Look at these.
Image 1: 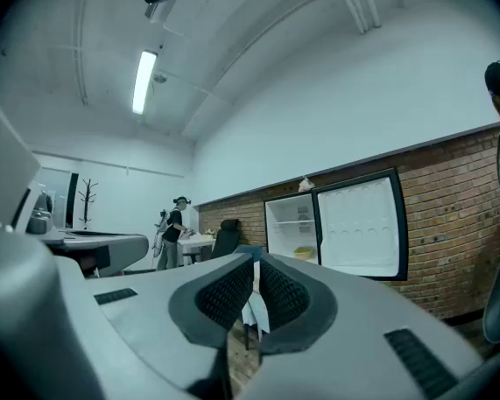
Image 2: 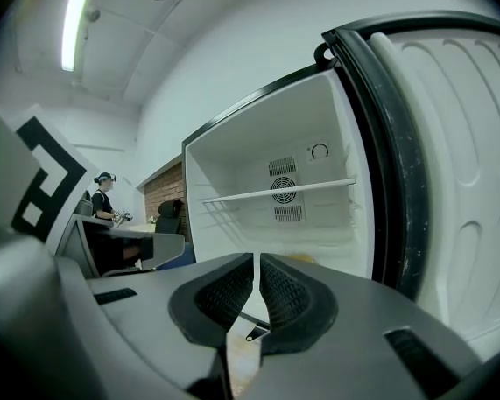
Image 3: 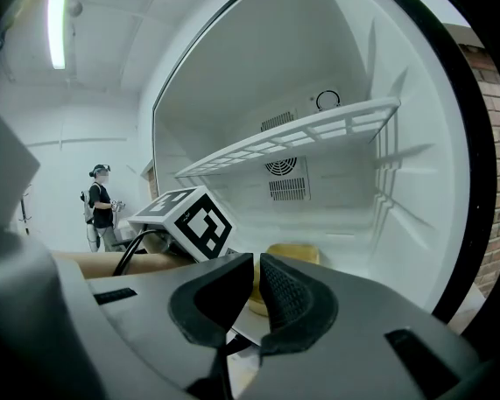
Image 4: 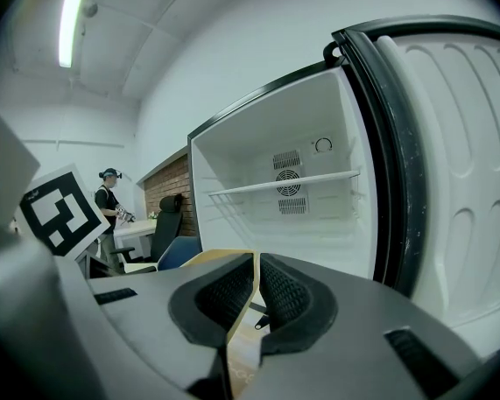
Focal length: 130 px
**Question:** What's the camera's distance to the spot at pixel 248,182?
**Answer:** About 0.494 meters

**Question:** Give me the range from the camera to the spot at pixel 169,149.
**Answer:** About 1.065 meters

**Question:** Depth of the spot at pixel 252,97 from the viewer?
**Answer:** About 0.210 meters

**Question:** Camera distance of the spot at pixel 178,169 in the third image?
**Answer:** About 0.289 meters

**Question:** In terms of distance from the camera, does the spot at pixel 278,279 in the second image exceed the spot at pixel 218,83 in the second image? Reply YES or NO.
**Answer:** NO

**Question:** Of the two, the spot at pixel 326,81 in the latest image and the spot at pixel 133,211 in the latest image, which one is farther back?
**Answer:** The spot at pixel 133,211 in the latest image

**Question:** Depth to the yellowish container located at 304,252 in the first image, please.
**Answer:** About 0.918 meters

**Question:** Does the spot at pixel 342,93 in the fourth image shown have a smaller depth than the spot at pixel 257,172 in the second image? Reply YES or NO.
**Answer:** YES

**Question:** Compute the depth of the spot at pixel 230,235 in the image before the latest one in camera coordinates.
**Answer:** About 0.150 meters

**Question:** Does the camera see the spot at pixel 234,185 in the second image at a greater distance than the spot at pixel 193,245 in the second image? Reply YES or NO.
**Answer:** YES

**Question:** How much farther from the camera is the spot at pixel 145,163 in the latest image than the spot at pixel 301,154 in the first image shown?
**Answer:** 0.413 meters

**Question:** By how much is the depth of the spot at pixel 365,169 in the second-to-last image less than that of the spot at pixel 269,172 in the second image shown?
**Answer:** 0.245 meters

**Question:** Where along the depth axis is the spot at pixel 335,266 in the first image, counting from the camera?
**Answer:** About 0.554 meters

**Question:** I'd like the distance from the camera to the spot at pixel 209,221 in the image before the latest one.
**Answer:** About 0.133 meters

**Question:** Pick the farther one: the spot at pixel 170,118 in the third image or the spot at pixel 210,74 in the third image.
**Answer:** The spot at pixel 170,118 in the third image

